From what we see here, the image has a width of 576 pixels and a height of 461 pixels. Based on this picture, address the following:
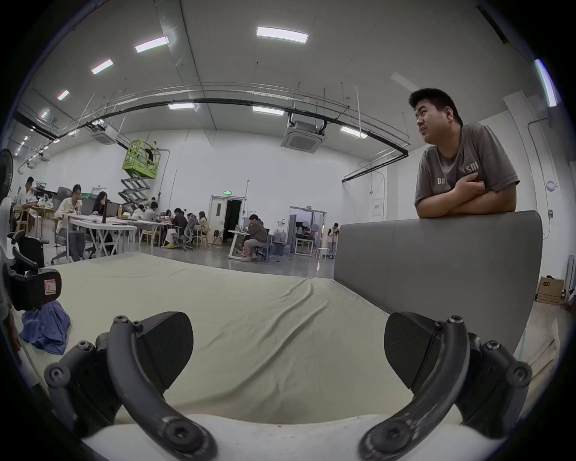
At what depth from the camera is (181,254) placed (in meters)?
3.736

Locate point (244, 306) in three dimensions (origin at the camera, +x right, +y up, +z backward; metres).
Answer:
(-0.205, -0.356, -0.730)

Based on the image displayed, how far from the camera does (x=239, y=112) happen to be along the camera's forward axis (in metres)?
5.479

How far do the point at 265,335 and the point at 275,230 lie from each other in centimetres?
679.9

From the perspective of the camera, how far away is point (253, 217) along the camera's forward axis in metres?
4.511

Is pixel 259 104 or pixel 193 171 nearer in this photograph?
pixel 259 104

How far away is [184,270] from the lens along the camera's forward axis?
43.61 inches

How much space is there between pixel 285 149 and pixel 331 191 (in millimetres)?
2958

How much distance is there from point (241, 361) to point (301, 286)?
0.844m

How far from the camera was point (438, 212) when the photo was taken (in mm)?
523

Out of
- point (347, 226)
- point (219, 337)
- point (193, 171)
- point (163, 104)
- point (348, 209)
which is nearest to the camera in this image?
point (219, 337)

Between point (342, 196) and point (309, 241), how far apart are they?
2.702 meters

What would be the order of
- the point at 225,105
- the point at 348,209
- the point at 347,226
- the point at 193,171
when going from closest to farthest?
1. the point at 347,226
2. the point at 225,105
3. the point at 193,171
4. the point at 348,209

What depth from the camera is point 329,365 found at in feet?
1.251

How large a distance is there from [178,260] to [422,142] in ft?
30.291

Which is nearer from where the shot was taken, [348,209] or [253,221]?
[253,221]

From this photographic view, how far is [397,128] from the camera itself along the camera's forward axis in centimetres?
483.0

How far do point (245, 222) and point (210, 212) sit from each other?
5.389 feet

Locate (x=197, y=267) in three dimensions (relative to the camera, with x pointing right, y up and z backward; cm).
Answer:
(-73.0, -30.1, -123.9)

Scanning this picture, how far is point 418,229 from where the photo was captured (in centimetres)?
63.3

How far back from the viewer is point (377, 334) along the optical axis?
0.546 m

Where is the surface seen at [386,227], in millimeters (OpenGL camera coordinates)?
(559, 17, -868)
